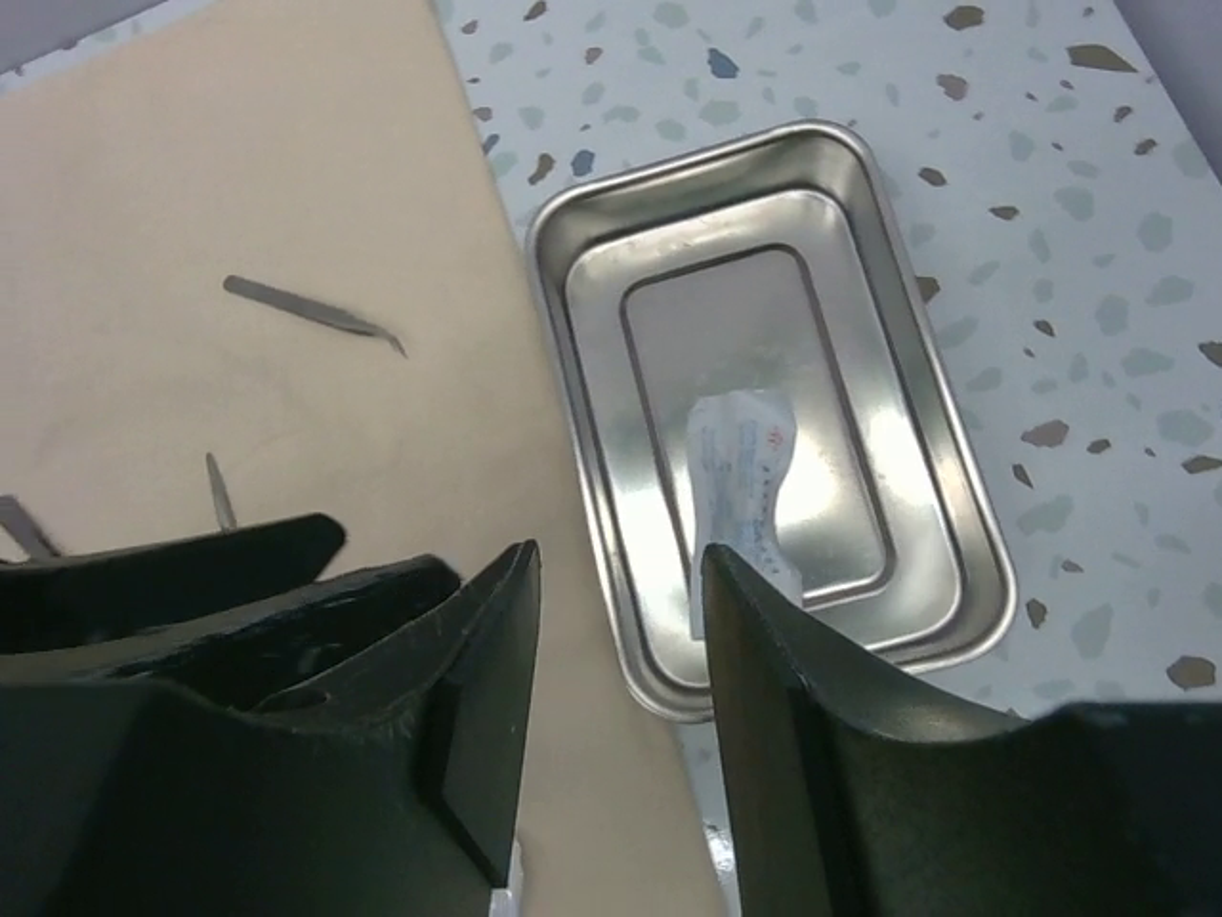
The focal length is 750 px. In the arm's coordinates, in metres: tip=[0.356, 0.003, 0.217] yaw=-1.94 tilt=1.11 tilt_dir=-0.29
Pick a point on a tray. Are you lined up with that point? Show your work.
Tray: pixel (745, 262)
Where the gripper would land if lowered straight down: (692, 609)
Error right in the picture ~ 0.028 m
Error up in the picture ~ 0.168 m
Picture right, in the arm's axes = (cos(yaw), sin(yaw)) = (cos(-1.94), sin(-1.94)) = (-0.361, -0.933)
Picture up, in the arm's axes = (-sin(yaw), cos(yaw)) = (0.933, -0.361)
Move = error right * picture right + error up * picture up = 0.028 * (-0.361, -0.933) + 0.168 * (0.933, -0.361) = (0.147, -0.087) m
Goal = tip + move = (0.356, 0.003) + (0.147, -0.087) = (0.503, -0.084) m
Distance to move = sqrt(0.147**2 + (-0.087)**2) = 0.171 m
Lined up (within 0.02 m)? 0.171 >= 0.02, so no
